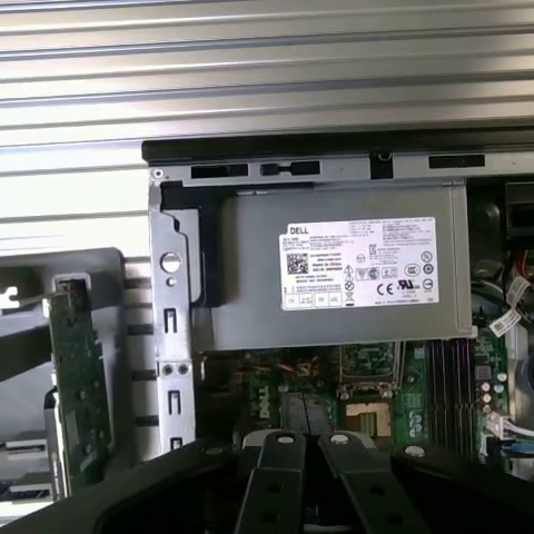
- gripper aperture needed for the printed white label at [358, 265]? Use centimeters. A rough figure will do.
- 4 centimeters
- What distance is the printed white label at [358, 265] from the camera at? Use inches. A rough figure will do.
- 8 inches
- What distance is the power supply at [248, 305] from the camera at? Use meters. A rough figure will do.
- 0.22 meters
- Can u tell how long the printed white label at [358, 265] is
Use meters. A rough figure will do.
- 0.08 meters
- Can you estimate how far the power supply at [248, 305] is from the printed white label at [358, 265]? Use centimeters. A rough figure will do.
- 6 centimeters
